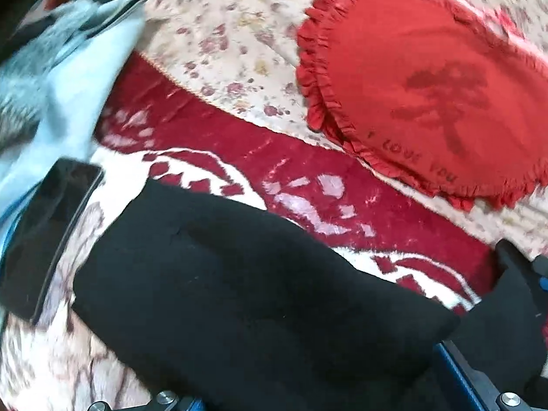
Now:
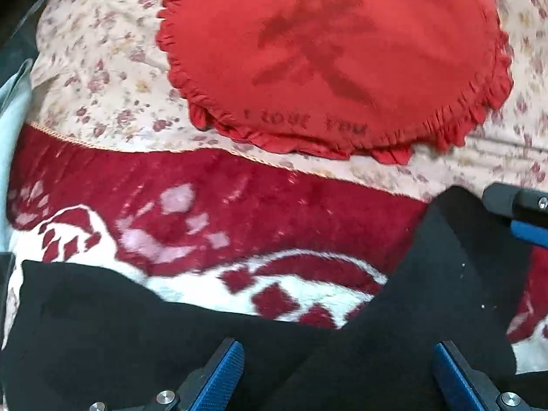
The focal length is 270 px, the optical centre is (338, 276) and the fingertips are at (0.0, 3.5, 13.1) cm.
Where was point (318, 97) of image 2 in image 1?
[434, 144]
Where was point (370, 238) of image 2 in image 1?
[461, 261]
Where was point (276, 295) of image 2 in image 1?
[412, 283]
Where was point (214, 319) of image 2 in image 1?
[391, 285]
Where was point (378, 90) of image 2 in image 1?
[475, 153]
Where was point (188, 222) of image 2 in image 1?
[340, 208]
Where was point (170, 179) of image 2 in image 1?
[318, 166]
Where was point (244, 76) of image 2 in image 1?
[384, 105]
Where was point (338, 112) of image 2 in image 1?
[443, 160]
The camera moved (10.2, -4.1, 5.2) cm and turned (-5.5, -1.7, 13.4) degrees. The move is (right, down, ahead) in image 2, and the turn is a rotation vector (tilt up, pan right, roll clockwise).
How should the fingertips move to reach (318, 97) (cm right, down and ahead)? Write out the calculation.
Same point in image 1: (434, 144)
Lens distortion: too large to triangulate
Estimated depth ~ 22.1 cm
Right of the camera ~ -1.9 cm
Down from the camera ~ -17.4 cm
From the fingertips = (right, down, depth) - fingertips = (-1.9, -17.4, 22.1) - (0.0, 3.5, 13.1) = (-1.9, -20.9, 9.0) cm
Between the fingers? no
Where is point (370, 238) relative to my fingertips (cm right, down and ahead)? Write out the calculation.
Same point in image 1: (461, 261)
Lens distortion: too large to triangulate
Estimated depth ~ 20.1 cm
Right of the camera = (x - centre x) * depth / focal length = (370 - 338) * 20.1 / 270 = 2.4 cm
Down from the camera = (y - centre y) * depth / focal length = (238 - 276) * 20.1 / 270 = -2.8 cm
From the fingertips = (right, down, depth) - fingertips = (2.4, -2.8, 20.1) - (0.0, 3.5, 13.1) = (2.4, -6.3, 7.0) cm
Between the fingers? no
